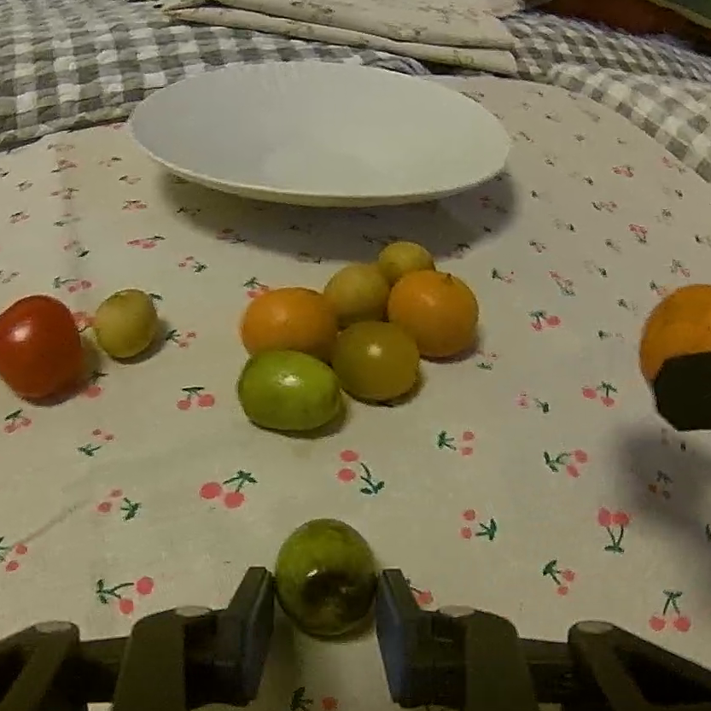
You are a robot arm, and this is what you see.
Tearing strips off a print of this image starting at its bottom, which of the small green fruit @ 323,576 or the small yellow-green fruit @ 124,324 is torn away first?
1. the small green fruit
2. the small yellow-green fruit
1
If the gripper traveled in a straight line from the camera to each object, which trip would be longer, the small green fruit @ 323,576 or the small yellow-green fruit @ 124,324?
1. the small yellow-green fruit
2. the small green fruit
1
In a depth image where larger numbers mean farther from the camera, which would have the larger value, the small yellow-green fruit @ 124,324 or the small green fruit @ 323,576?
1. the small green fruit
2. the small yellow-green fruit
2
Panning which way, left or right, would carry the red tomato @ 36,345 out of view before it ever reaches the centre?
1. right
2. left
1
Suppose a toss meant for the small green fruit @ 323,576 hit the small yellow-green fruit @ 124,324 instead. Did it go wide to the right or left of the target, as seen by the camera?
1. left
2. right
1
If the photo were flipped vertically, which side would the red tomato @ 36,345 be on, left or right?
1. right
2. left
2
